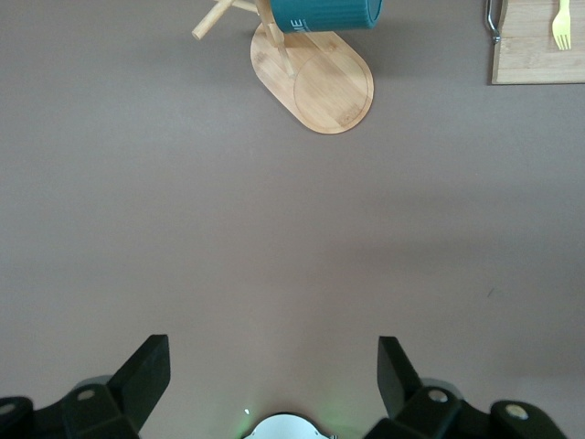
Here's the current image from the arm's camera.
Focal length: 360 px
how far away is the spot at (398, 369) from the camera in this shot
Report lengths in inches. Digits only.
4.8

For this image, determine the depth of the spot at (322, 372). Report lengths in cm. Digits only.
68.5

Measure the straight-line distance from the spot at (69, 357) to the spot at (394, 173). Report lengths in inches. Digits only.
28.1

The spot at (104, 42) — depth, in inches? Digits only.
22.7

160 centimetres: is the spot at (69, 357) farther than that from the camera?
no

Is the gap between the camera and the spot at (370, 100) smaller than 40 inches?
yes

